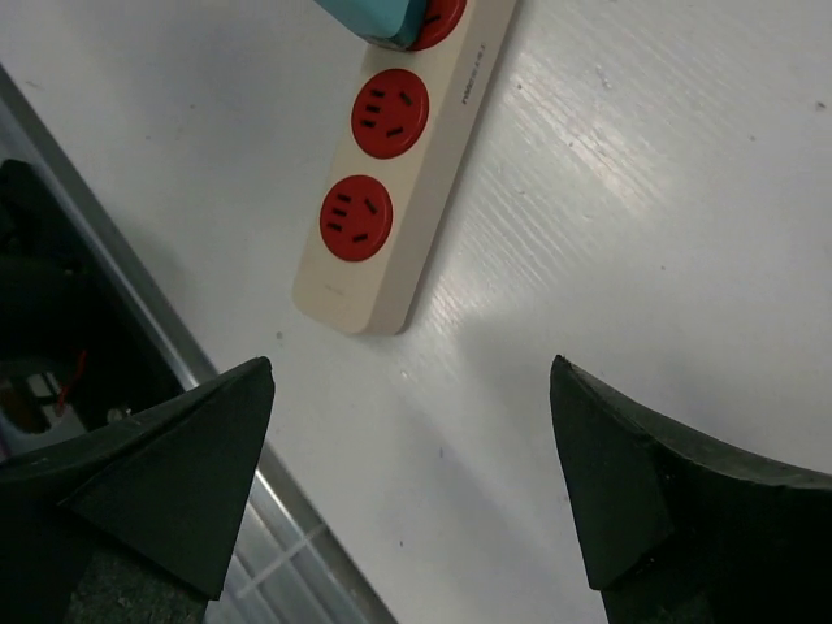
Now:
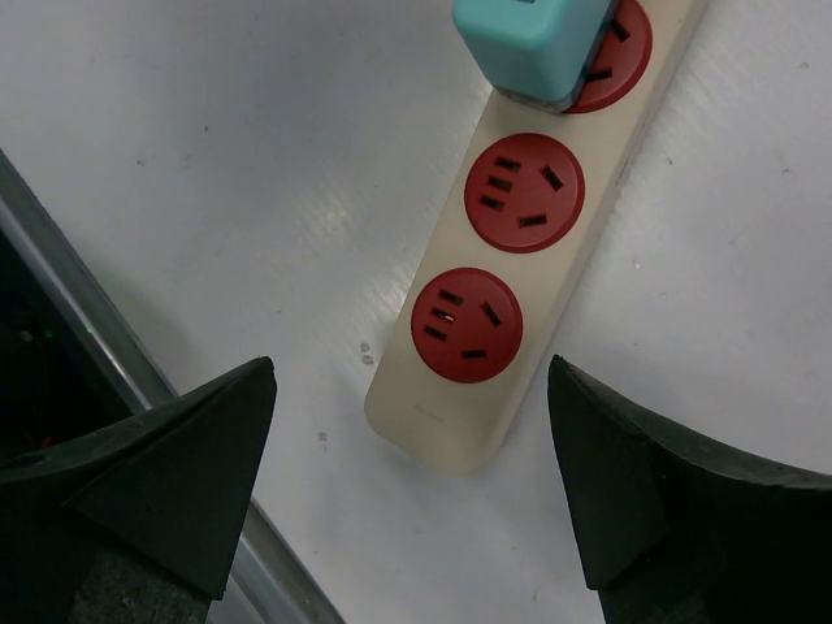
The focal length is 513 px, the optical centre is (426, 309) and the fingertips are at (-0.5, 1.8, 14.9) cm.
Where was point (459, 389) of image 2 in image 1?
[352, 267]
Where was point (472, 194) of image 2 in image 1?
[356, 119]
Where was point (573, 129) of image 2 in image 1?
[420, 61]
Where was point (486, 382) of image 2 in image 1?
[370, 259]
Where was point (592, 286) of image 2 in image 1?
[466, 192]
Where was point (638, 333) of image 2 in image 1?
[507, 224]
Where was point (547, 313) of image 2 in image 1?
[409, 200]
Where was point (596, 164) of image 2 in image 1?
[436, 84]
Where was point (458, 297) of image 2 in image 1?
[349, 197]
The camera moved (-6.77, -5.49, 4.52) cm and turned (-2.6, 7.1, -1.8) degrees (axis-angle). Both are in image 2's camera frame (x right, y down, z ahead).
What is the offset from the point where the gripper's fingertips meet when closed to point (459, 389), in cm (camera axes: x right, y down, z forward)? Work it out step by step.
Same point in image 1: (352, 267)
Lens distortion: small
Corrected for the turn = (352, 267) rotated by (2.6, -7.1, 1.8) degrees = (287, 239)
Shift in x = 287 - 459 = -172 px
Pixels from centre = 287 - 426 = -139 px
Depth = (focal length × move right - pixels from centre × move ahead) / shift = (513 × (-6.77) - (-139) × 4.52) / (-172) = (-3473.01 - (-628.28)) / (-172) = -2844.73 / (-172) = 16.5 cm
Right of the camera = (x - centre x) × depth / focal length = (459 - 426) × 16.5 / 513 = 1.1 cm
Down from the camera = (y - centre y) × depth / focal length = (389 - 309) × 16.5 / 513 = 2.6 cm
Offset = (right, down, depth) - fingertips = (1.1, 2.6, 16.5) - (-0.5, 1.8, 14.9) = (1.6, 0.8, 1.6) cm
Between the fingers? maybe
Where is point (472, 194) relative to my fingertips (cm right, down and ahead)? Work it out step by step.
Same point in image 1: (356, 119)
Lens distortion: small
Corrected for the turn = (356, 119) rotated by (2.6, -7.1, 1.8) degrees = (295, 84)
Shift in x = 295 - 472 = -177 px
Pixels from centre = 295 - 426 = -131 px
Depth = (focal length × move right - pixels from centre × move ahead) / shift = (513 × (-6.77) - (-131) × 4.52) / (-177) = (-3473.01 - (-592.12)) / (-177) = -2880.89 / (-177) = 16.3 cm
Right of the camera = (x - centre x) × depth / focal length = (472 - 426) × 16.3 / 513 = 1.5 cm
Down from the camera = (y - centre y) × depth / focal length = (194 - 309) × 16.3 / 513 = -3.7 cm
Offset = (right, down, depth) - fingertips = (1.5, -3.7, 16.3) - (-0.5, 1.8, 14.9) = (2.0, -5.5, 1.4) cm
Between the fingers? no
